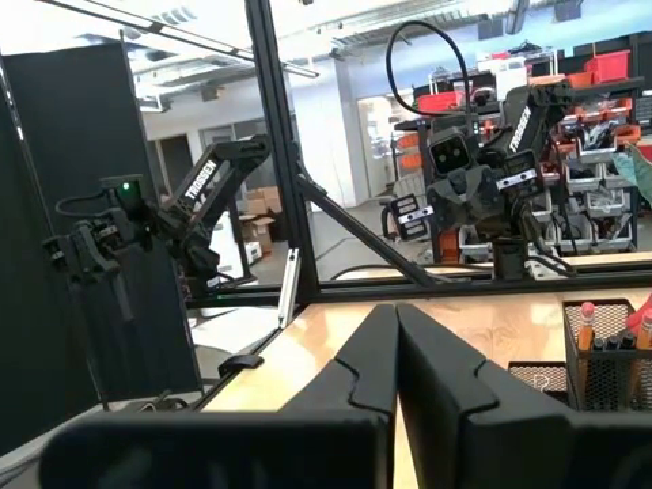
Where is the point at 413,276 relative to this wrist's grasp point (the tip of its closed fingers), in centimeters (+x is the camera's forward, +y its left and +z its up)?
(64.7, -13.6, -3.7)

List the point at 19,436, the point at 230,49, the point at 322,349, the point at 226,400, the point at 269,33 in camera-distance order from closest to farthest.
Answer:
the point at 226,400 < the point at 322,349 < the point at 269,33 < the point at 19,436 < the point at 230,49

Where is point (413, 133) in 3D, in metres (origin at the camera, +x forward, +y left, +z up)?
(2.373, -0.480, 0.602)

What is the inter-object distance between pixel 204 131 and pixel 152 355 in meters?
2.744

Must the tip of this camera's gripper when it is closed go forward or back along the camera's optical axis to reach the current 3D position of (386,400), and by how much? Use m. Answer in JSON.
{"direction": "back", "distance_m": 0.047}

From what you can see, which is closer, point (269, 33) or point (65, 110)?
point (269, 33)

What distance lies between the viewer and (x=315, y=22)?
13.910 ft

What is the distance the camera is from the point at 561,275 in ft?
2.198

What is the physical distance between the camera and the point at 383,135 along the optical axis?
13.961 feet

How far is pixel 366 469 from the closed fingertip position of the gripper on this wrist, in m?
0.074

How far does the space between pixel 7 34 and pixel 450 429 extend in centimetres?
441.0

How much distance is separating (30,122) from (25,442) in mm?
1369

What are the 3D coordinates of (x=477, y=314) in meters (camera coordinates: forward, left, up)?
(0.634, -0.223, -0.103)

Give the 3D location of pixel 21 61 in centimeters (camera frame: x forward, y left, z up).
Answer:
(188.4, 126.1, 75.7)

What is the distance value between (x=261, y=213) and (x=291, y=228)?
124.85 inches

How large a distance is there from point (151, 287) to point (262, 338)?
1654mm

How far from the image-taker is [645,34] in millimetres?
3105

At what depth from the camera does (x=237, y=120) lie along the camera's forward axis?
170.27 inches

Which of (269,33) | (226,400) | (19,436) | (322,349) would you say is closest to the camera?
(226,400)

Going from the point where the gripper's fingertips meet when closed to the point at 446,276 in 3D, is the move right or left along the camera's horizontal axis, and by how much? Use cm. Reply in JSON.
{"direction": "right", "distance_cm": 19.6}

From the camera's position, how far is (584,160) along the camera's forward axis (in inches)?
73.36

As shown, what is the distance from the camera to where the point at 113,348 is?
2296mm

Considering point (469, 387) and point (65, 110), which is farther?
point (65, 110)

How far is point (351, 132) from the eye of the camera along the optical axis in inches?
168.76

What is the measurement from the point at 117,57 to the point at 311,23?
9.285 feet

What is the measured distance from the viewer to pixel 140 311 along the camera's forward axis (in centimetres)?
221.3

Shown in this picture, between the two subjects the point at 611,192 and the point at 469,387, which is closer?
the point at 469,387
